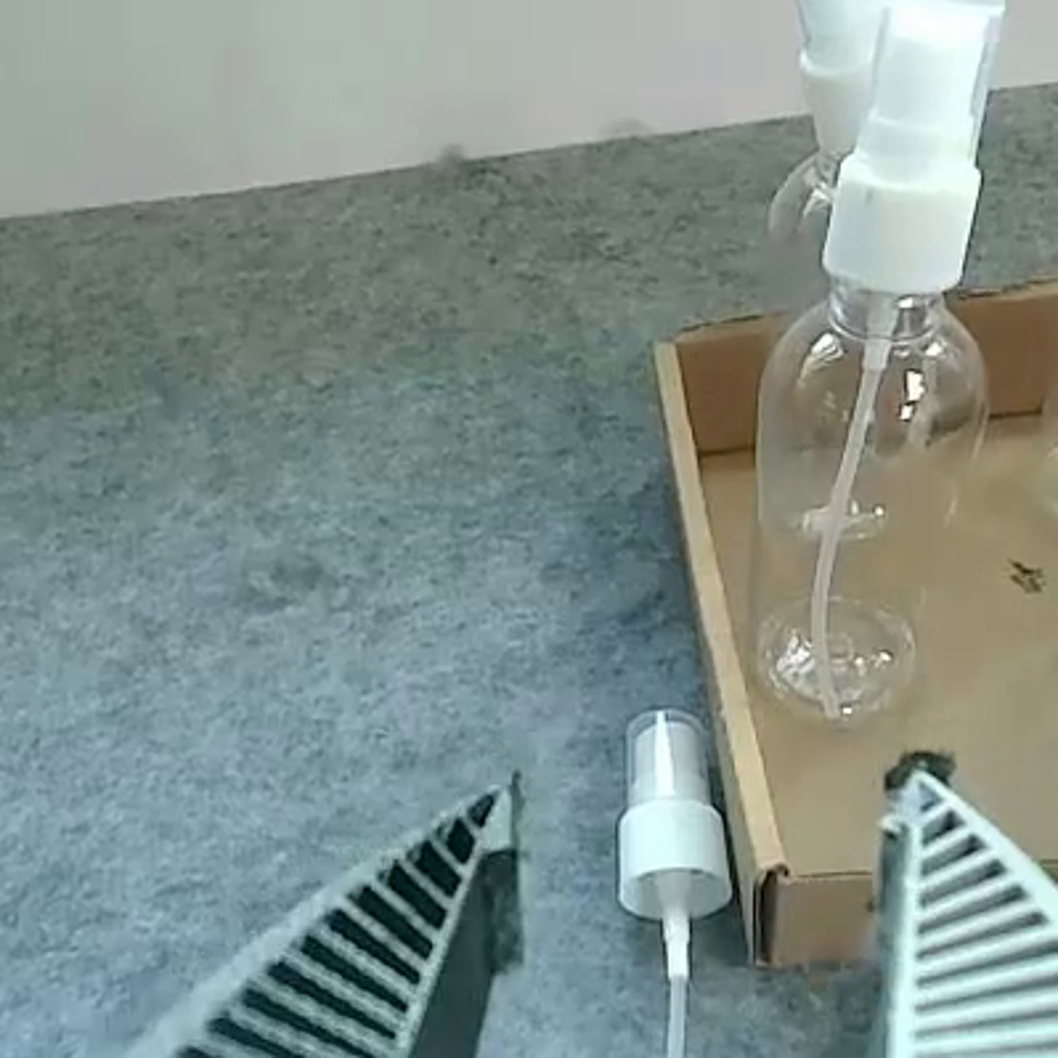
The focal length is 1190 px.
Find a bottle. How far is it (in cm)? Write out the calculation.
Pixel: (876, 404)
Edges: (772, 355), (981, 366)
Apparent size = √((981 - 772)² + (366 - 355)²) = 209 px
True size ≈ 3.7 cm
Distance from the camera = focal length × true size / apparent size = 1190 × 3.7 / 209 = 21.1 cm
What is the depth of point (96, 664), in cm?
31.1
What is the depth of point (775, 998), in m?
0.24
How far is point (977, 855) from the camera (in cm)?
11.7
